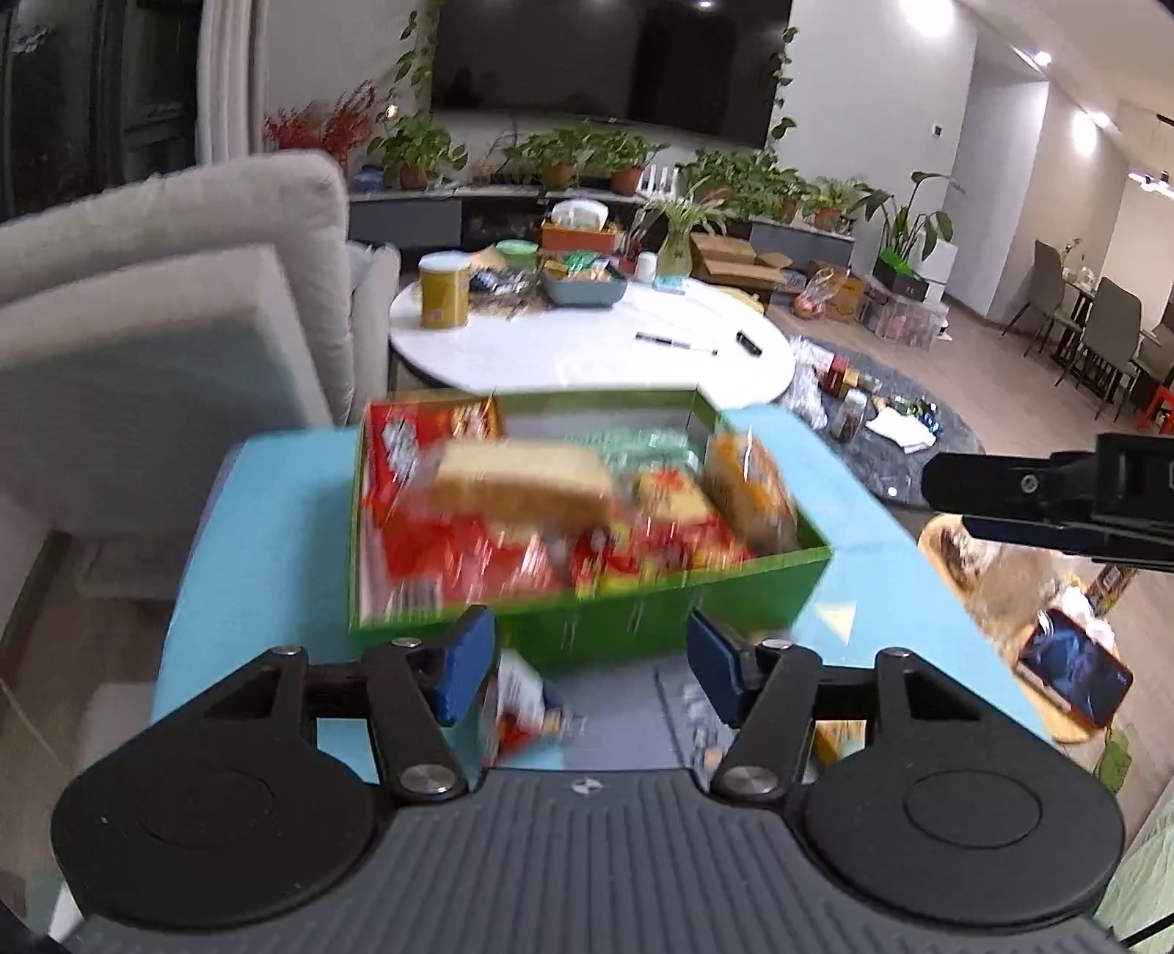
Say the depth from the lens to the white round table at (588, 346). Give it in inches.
34.6 inches

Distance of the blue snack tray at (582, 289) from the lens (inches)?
38.8 inches

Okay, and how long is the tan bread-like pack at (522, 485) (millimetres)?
123 millimetres

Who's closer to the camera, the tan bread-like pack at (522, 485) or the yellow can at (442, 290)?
the tan bread-like pack

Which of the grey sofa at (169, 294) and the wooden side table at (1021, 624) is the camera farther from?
the wooden side table

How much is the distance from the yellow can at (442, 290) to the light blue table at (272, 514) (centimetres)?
57.7 centimetres

